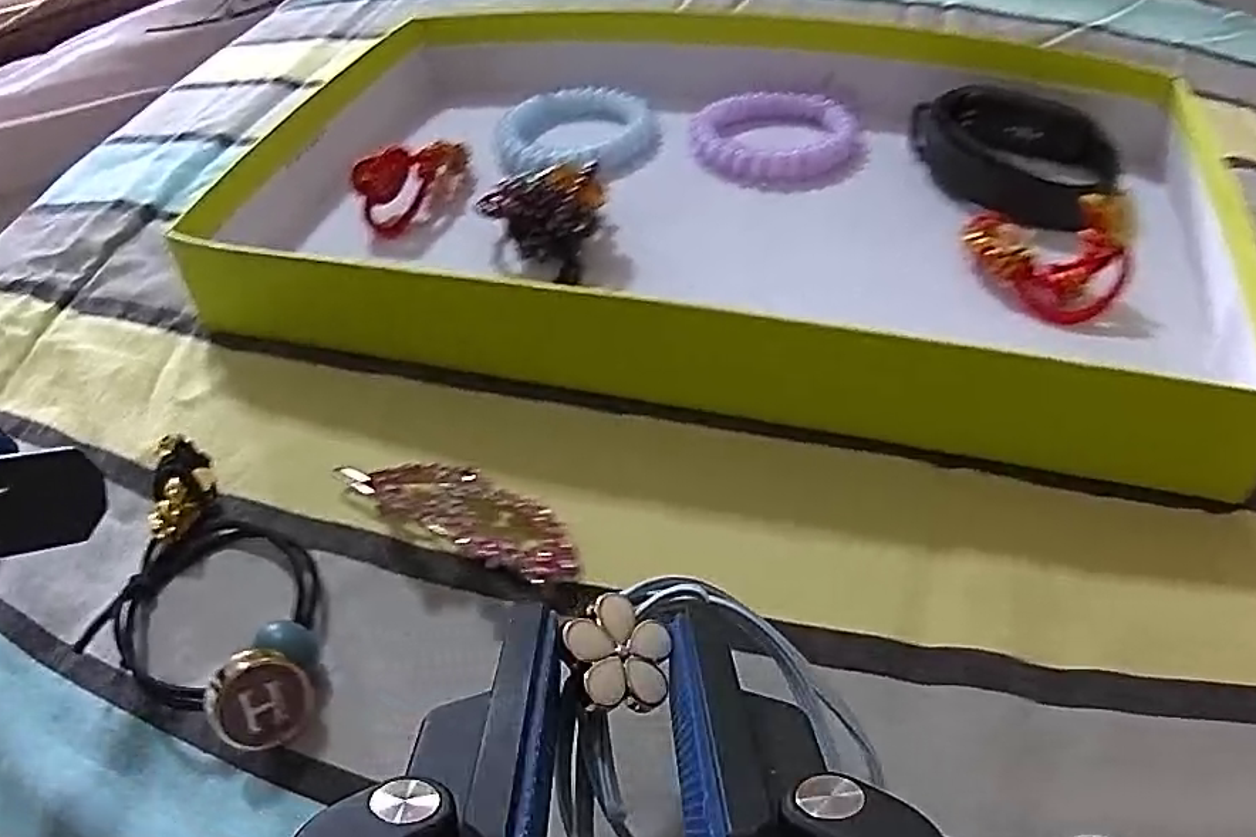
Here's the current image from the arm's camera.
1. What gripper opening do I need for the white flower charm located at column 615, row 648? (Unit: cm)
1.3 cm
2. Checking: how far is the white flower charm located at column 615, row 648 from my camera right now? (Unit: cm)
11.6 cm
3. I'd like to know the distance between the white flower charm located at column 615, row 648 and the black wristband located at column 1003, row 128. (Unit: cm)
21.5 cm
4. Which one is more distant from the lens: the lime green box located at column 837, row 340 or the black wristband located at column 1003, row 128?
the black wristband
